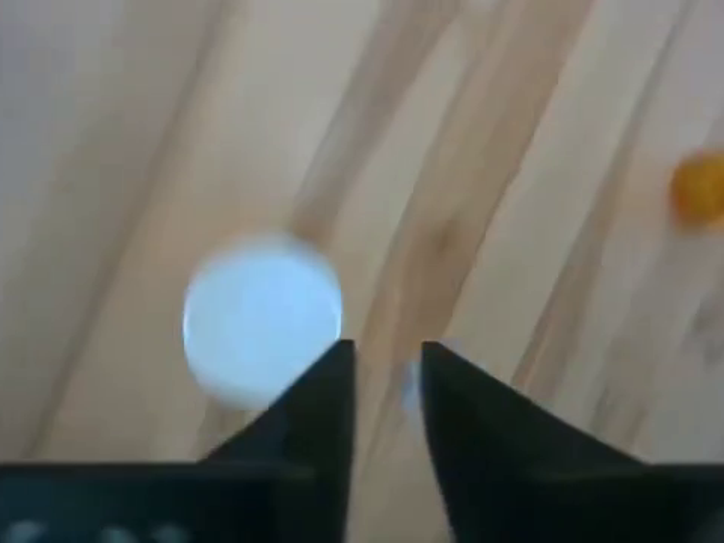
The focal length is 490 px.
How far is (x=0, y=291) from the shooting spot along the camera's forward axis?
0.231m

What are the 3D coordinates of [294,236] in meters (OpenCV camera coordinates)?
(-0.036, -0.019, 0.262)

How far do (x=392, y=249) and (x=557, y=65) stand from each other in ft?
0.450

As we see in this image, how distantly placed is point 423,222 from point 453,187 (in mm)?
26

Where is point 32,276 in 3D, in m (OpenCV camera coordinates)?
(-0.163, 0.003, 0.233)

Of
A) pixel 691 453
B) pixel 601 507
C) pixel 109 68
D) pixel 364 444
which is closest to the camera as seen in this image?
pixel 601 507

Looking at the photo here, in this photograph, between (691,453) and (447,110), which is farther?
(691,453)

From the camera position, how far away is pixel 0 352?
0.237 metres

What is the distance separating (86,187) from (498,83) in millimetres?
220

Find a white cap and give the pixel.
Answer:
[261, 320]

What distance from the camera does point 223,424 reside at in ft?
0.907

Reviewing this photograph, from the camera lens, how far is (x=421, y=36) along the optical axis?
0.253 m

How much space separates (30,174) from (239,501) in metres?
0.247

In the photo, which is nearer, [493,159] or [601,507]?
[601,507]

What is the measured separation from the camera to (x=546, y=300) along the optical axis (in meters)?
0.311

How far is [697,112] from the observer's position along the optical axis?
1.000 ft

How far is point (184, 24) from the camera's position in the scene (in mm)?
225

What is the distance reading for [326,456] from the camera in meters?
0.060
